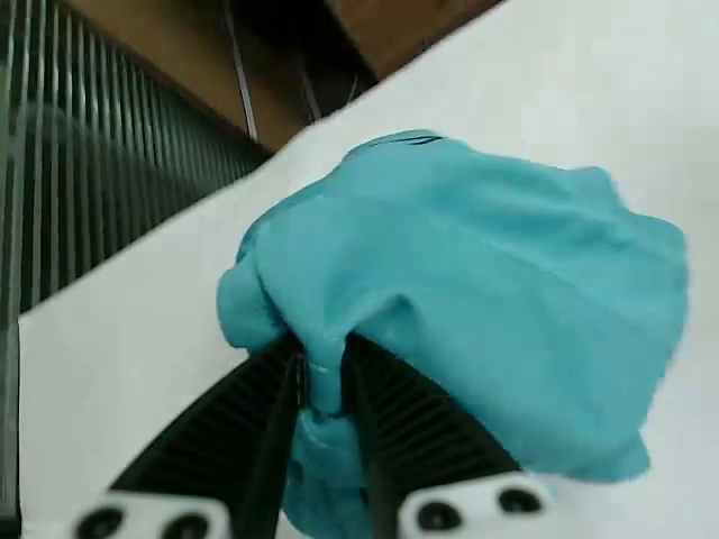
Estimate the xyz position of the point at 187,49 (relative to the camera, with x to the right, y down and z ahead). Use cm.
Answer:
(-41.7, -53.3, 123.7)

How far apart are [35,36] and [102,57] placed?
137 mm

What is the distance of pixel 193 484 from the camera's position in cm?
8.2

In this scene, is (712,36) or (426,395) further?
(712,36)

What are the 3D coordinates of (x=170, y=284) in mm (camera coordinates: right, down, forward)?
(-173, 14, 467)

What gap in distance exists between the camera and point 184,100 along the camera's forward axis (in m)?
1.178

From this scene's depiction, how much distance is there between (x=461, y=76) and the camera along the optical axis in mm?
399

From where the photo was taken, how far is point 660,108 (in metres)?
0.326

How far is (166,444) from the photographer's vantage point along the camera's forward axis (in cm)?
8.9

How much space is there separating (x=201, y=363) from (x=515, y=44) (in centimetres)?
35.4

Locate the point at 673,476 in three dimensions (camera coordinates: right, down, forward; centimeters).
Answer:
(16.2, 10.7, 26.1)

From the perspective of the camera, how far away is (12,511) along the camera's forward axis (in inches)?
18.63

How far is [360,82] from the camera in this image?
1.673m

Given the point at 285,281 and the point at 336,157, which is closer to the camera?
the point at 285,281

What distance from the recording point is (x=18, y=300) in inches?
24.80

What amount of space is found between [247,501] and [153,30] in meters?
1.293

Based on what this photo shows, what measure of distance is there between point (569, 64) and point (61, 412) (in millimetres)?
531

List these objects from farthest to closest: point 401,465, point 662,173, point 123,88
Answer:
point 123,88 → point 662,173 → point 401,465

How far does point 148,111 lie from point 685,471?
1084 millimetres

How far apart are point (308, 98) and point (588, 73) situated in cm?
150.3

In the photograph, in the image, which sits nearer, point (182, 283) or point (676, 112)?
point (676, 112)

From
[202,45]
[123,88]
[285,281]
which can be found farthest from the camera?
[202,45]

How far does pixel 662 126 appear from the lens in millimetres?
322
